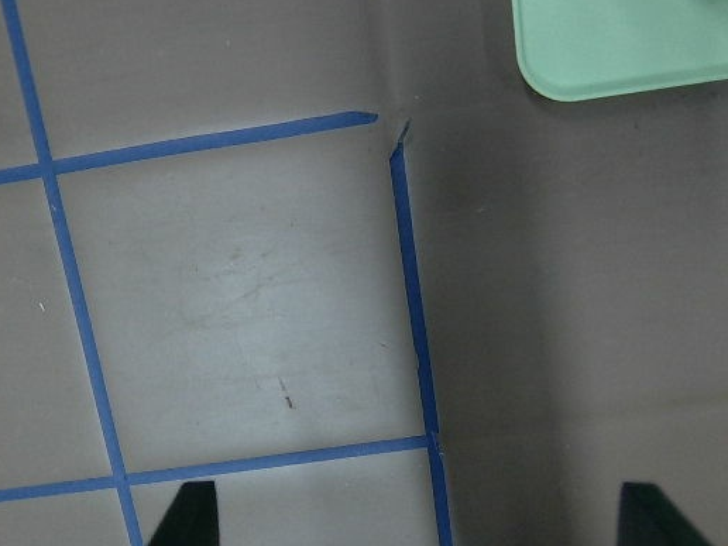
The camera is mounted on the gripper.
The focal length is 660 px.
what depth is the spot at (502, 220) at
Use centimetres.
The estimated depth of the spot at (502, 220) from the camera is 45.9 cm.

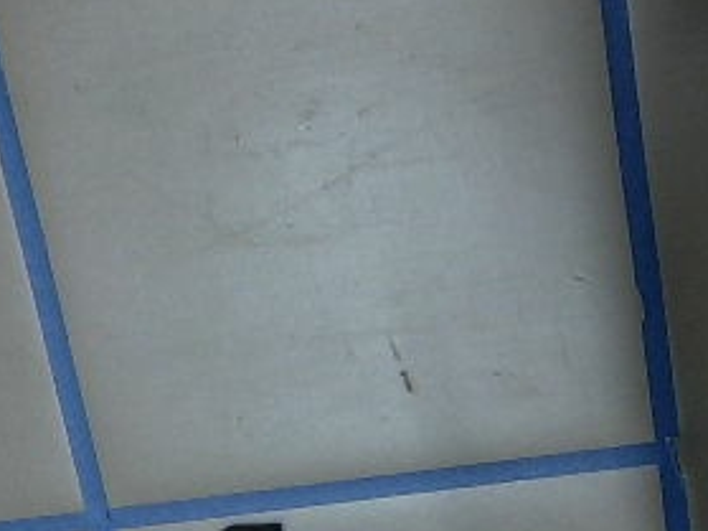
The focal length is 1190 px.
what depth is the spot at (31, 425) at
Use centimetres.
The estimated depth of the spot at (31, 425) from the camera is 52.4 cm.

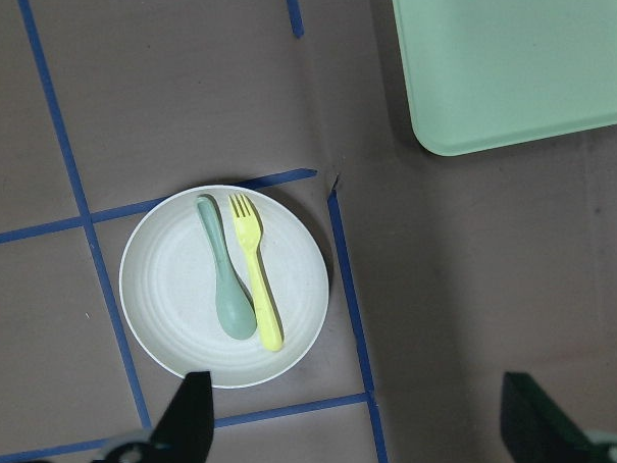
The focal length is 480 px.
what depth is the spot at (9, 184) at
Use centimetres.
The estimated depth of the spot at (9, 184) from the camera is 46.5 cm.

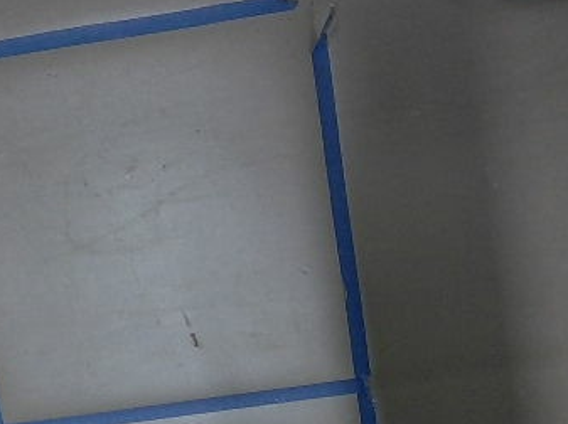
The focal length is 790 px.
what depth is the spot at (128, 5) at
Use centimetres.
The estimated depth of the spot at (128, 5) from the camera is 45.4 cm.

